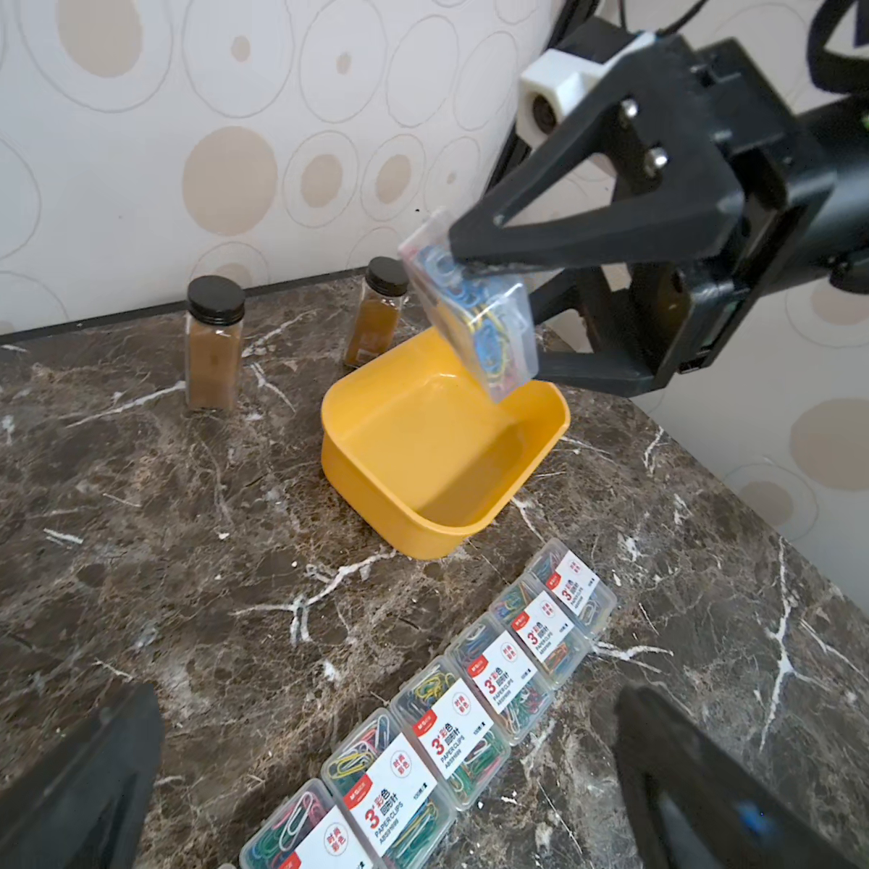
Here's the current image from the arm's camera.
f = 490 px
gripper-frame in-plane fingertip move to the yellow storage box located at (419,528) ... Right 2.5 centimeters, then down 12.7 centimeters.
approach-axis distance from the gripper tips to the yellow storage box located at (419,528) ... 22.2 centimeters.
